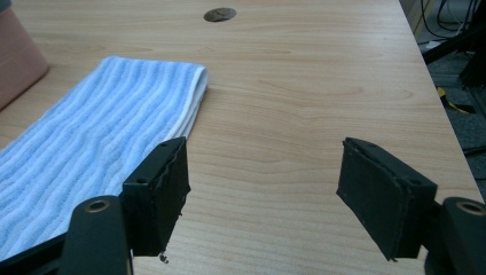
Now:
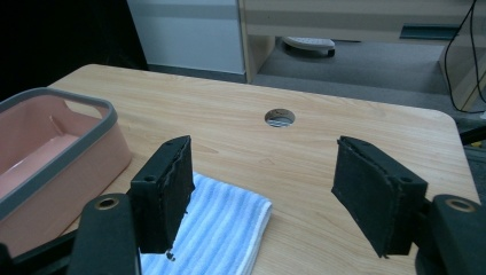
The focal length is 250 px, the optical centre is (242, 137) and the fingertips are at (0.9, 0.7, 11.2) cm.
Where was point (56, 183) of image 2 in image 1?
out of view
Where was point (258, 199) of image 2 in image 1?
[191, 66]
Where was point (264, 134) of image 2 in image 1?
[203, 29]
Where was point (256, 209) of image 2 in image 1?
[188, 75]
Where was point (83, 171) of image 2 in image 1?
out of view
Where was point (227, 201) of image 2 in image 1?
[157, 77]
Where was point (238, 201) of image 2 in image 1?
[170, 73]
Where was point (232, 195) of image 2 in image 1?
[162, 69]
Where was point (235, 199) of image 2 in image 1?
[166, 72]
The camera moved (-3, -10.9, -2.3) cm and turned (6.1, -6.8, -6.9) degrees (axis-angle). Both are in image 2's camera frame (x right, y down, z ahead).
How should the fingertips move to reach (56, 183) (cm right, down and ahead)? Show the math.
Same point in image 1: out of view, so can't triangulate
Depth: about 26.0 cm
Right of the camera: about -19.5 cm
Down from the camera: about 4.9 cm
From the fingertips = (right, down, depth) - fingertips = (-19.5, 4.9, 26.0) - (0.9, 0.7, 11.2) = (-20.4, 4.2, 14.8) cm
Between the fingers? no
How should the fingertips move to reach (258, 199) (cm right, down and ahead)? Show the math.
Same point in image 1: (191, 66)
Lens distortion: small
Corrected for the turn = (191, 66) rotated by (-6.1, 6.8, 6.9) degrees = (229, 91)
Disparity in y = 91 - 199 = -108 px
Pixels from centre = 91 - 137 = -46 px
Depth = (focal length * move down - pixels from centre * move ahead) / disparity = (250 * (-10.9) - (-46) * (-2.3)) / (-108) = (-2725 - 105.8) / (-108) = -2830.8 / (-108) = 26.2 cm
Right of the camera = (x - centre x) * depth / focal length = (258 - 242) * 26.2 / 250 = 1.7 cm
Down from the camera = (y - centre y) * depth / focal length = (199 - 137) * 26.2 / 250 = 6.5 cm
From the fingertips = (right, down, depth) - fingertips = (1.7, 6.5, 26.2) - (0.9, 0.7, 11.2) = (0.8, 5.8, 15.0) cm
Between the fingers? no
